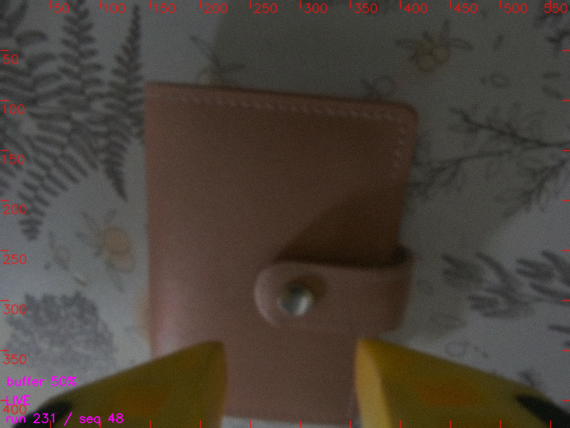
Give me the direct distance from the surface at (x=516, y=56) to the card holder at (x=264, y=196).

About 77 mm, straight-line.

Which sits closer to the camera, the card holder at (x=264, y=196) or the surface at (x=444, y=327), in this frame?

The card holder at (x=264, y=196) is nearer the lens.

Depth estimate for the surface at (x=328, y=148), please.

Roughly 95 mm.

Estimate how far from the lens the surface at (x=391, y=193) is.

Estimated at 99 mm.

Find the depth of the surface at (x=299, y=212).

Its depth is about 100 mm.

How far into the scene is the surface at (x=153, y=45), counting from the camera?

115 mm, roughly.

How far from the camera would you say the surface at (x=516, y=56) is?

I'd estimate 100 mm.

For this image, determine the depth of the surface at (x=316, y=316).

It's about 105 mm away.

